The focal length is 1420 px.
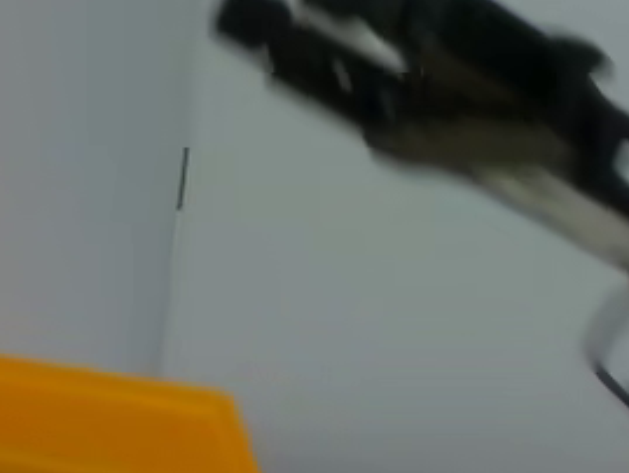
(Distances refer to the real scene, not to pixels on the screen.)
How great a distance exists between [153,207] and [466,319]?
211 millimetres

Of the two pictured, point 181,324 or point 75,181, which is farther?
point 181,324

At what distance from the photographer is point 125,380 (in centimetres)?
57.5

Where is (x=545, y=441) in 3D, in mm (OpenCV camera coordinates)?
(144, 127, 922)

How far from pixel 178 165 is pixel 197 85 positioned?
2.14 inches

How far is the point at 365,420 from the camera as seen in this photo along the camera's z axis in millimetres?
936

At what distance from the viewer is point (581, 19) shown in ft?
2.91

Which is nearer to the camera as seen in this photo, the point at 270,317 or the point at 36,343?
the point at 36,343

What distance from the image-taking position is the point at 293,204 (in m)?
0.93

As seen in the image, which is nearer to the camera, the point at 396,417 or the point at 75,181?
the point at 75,181

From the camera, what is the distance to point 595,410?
916 mm

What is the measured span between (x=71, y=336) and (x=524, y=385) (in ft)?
0.95

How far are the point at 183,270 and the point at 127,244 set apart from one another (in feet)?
0.23

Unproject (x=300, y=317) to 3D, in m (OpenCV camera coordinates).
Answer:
(-0.009, 0.052, 0.934)

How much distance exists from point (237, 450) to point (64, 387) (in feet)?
0.24

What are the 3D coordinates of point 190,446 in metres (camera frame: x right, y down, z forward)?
(-0.049, 0.083, 0.572)

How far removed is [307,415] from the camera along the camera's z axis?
94.1cm

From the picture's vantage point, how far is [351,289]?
3.042ft

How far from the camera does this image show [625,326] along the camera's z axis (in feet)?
2.95

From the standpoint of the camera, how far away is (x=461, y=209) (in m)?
0.91

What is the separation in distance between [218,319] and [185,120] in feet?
0.44
